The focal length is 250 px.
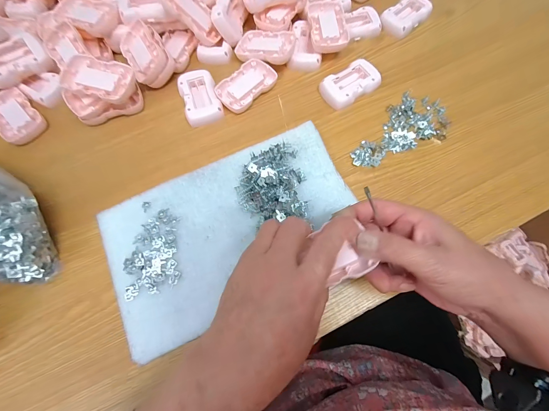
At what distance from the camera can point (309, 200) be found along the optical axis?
32.0cm

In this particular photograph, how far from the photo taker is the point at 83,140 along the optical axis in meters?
0.371

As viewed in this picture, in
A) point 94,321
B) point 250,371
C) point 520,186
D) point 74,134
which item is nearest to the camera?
point 250,371

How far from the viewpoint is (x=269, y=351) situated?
165 millimetres

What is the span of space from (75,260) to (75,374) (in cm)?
12.6

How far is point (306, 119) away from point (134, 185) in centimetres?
26.0

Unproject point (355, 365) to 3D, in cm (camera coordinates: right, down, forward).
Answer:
(10.2, 20.1, 31.5)

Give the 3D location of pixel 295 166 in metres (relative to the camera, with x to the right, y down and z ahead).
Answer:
(0.027, -0.052, 0.331)

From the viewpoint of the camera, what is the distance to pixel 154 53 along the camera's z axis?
14.04 inches

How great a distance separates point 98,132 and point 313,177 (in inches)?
12.67

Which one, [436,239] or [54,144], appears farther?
[54,144]

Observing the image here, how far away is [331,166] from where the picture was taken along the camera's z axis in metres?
0.334

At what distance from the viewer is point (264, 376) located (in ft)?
0.530

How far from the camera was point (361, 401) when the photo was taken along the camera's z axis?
0.258 meters

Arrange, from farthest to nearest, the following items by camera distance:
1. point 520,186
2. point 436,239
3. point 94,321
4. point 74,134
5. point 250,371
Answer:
point 74,134 → point 520,186 → point 94,321 → point 436,239 → point 250,371

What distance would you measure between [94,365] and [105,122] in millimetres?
319

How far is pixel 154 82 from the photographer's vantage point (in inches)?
14.57

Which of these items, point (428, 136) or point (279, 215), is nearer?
point (279, 215)

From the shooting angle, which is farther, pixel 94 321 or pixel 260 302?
pixel 94 321

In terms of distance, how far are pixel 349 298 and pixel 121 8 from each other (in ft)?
1.661

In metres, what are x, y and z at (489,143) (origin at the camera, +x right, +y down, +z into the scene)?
(0.302, -0.087, 0.354)

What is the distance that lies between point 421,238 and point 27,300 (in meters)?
0.433

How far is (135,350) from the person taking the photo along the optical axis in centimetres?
27.4
